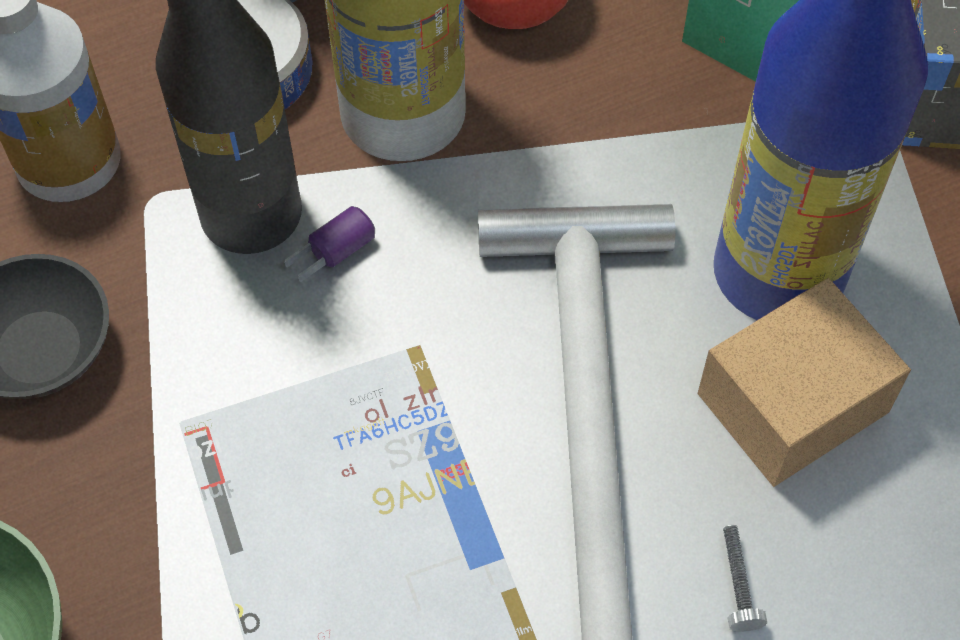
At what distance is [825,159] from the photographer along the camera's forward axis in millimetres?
731

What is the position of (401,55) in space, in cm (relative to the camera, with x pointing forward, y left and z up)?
(84.0, 4.2, 14.3)

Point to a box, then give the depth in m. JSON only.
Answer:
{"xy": [801, 381], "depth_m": 0.792}

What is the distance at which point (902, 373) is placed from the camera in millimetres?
795

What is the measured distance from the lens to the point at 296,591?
779 mm

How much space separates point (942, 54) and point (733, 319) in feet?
0.611

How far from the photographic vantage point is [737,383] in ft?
2.600

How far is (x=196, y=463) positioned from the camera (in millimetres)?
814

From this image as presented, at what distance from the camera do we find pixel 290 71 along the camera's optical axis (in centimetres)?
91.8

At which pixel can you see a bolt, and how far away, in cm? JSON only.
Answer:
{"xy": [741, 587], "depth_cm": 77.8}

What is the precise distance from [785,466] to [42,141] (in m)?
0.439

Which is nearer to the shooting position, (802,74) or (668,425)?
(802,74)

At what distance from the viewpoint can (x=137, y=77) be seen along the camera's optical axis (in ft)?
3.136

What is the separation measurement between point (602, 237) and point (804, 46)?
0.672 ft

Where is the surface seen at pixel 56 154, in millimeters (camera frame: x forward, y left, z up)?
(871, 237, 93)

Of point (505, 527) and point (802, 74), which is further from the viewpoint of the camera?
point (505, 527)

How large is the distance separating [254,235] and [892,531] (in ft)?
1.253

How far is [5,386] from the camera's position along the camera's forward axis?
839 millimetres

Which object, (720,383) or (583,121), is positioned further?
(583,121)
